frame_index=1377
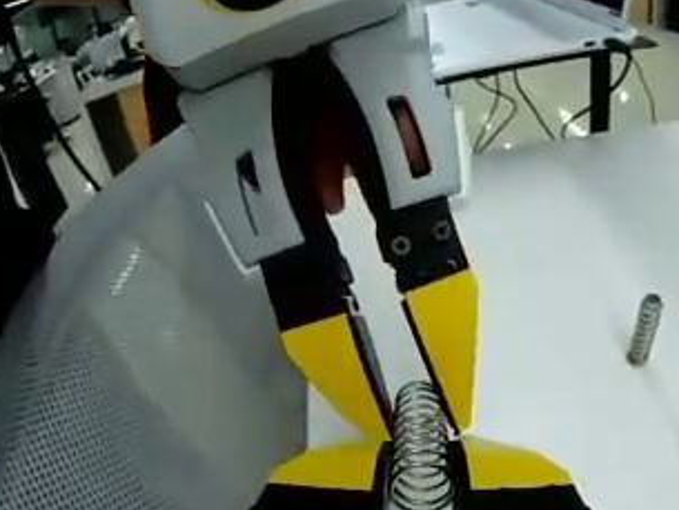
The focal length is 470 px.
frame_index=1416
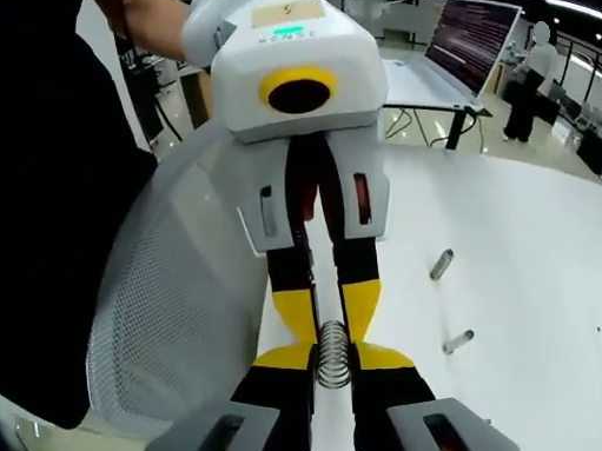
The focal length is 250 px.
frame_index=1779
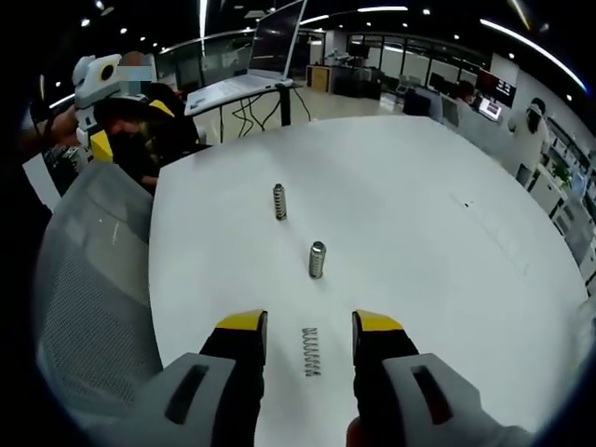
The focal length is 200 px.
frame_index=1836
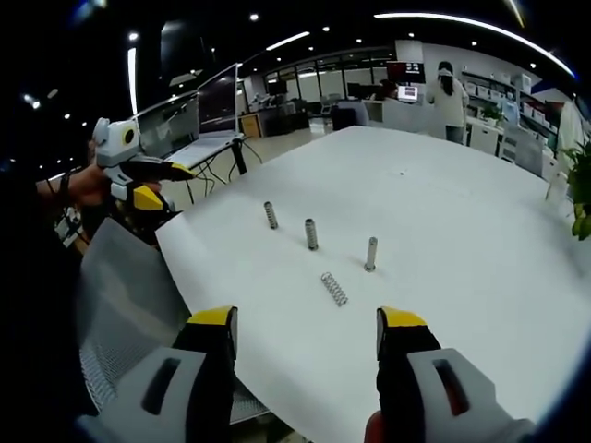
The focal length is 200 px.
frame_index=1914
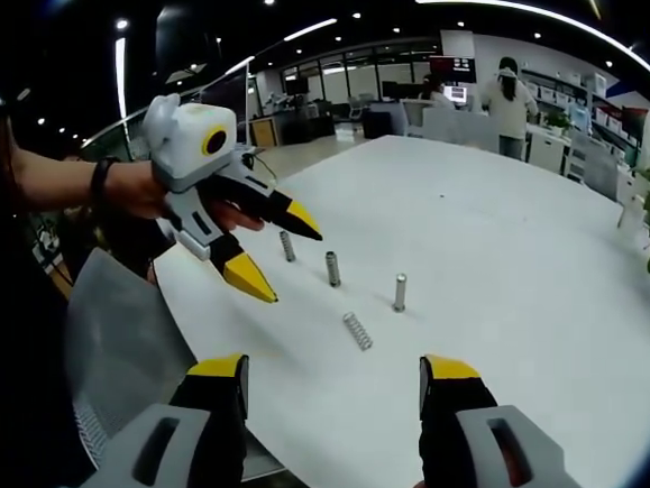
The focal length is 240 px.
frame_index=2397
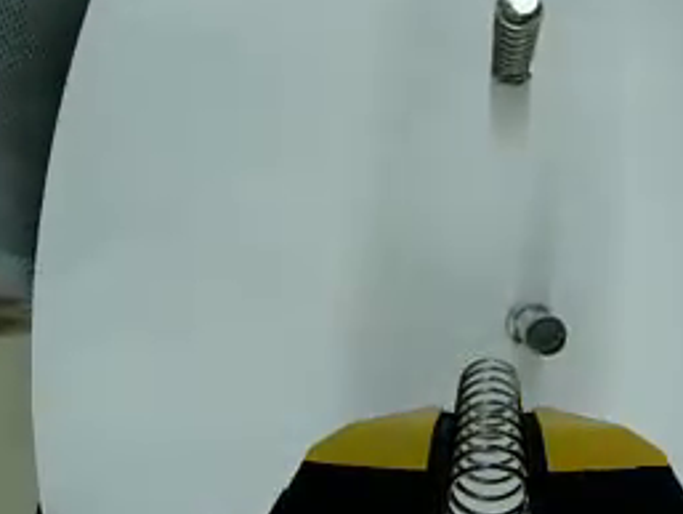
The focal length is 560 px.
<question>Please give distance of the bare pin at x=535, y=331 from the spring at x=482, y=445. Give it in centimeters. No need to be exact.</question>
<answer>Just about 8 cm.</answer>
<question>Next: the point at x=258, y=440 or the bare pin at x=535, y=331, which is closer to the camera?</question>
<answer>Closer: the bare pin at x=535, y=331</answer>
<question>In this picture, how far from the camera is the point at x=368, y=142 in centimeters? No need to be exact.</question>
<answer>Maybe 22 cm.</answer>
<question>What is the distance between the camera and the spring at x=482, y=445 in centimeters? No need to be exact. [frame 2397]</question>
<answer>Estimated at 11 cm.</answer>
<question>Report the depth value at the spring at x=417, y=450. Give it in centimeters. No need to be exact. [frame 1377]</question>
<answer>Somewhere near 12 cm.</answer>
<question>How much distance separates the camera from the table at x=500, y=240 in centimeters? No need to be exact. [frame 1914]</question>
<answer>The depth is 36 cm.</answer>
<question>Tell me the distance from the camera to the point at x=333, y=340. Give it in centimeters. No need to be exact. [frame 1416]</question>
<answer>It's about 12 cm away.</answer>
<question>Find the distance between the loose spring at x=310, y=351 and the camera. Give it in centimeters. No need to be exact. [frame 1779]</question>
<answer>The loose spring at x=310, y=351 sits about 17 cm away.</answer>
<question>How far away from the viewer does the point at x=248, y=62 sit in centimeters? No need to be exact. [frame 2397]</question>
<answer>Roughly 24 cm.</answer>
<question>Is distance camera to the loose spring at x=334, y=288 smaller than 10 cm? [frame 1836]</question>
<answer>No.</answer>
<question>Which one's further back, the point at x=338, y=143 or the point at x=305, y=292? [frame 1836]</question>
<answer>That's the point at x=338, y=143.</answer>
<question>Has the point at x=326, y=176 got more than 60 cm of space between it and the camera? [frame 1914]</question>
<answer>Yes.</answer>
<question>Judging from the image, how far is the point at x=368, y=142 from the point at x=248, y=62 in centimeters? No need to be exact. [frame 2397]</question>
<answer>Just about 7 cm.</answer>
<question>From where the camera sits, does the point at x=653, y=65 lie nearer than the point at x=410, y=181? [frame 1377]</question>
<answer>No.</answer>
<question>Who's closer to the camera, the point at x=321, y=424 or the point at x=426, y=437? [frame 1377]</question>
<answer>Pretty sure it's the point at x=426, y=437.</answer>
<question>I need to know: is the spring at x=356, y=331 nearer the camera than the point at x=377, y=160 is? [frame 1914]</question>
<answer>Yes.</answer>
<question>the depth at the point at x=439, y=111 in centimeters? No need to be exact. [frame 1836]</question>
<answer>The camera is 92 cm from the point at x=439, y=111.</answer>
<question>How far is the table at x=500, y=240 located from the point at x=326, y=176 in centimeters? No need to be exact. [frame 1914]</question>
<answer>roughly 53 cm</answer>
